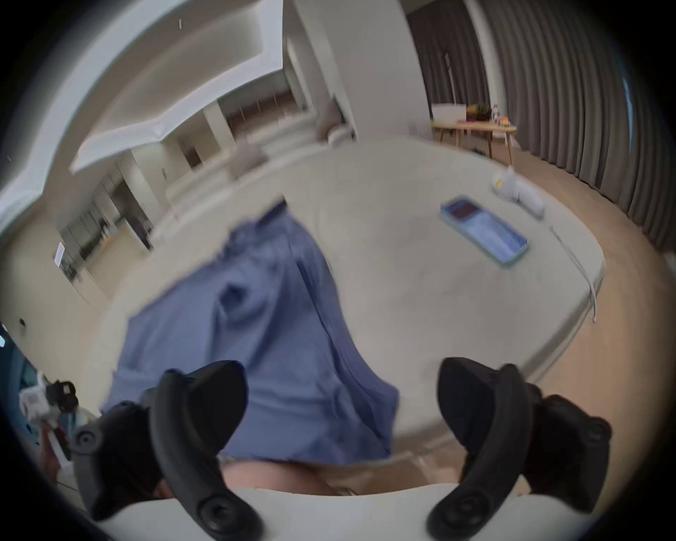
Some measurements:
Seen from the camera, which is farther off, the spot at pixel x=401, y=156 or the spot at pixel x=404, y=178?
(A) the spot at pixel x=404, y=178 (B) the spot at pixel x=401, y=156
(B)
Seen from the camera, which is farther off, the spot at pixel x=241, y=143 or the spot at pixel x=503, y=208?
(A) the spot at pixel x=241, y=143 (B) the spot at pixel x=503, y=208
(A)
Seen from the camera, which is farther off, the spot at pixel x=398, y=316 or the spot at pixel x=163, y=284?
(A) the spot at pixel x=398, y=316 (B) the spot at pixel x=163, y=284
(B)
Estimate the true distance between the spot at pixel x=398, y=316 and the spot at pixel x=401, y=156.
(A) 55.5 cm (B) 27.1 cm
(A)
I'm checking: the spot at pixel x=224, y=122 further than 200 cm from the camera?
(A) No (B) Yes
(B)
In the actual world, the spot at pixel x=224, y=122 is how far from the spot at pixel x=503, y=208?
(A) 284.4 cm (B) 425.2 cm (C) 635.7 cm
(C)
